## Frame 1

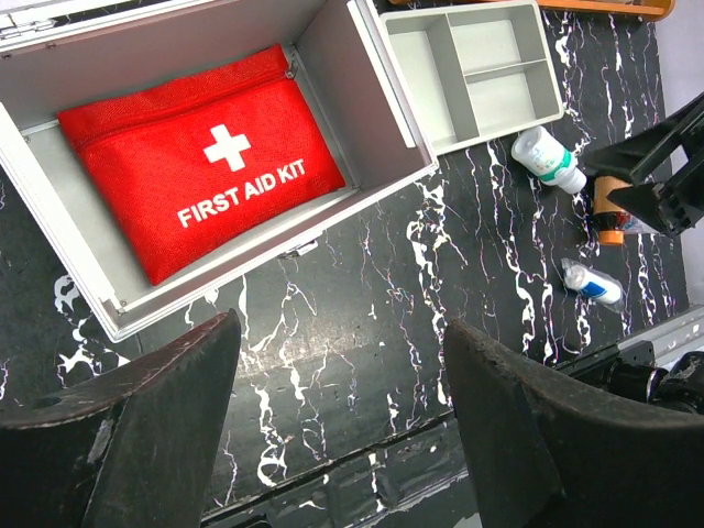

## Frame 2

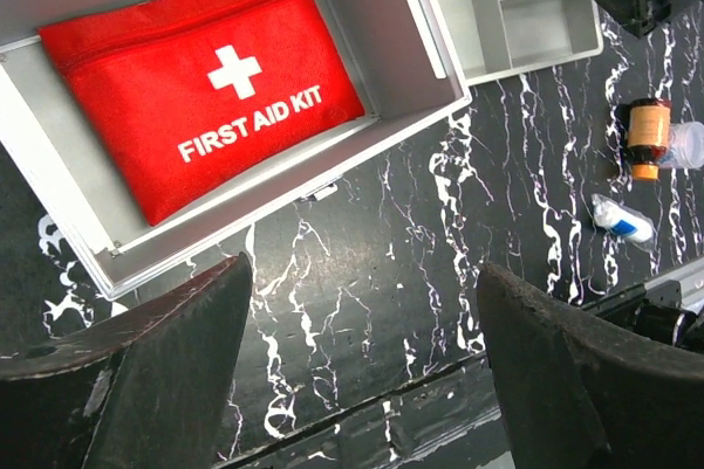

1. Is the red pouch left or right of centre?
left
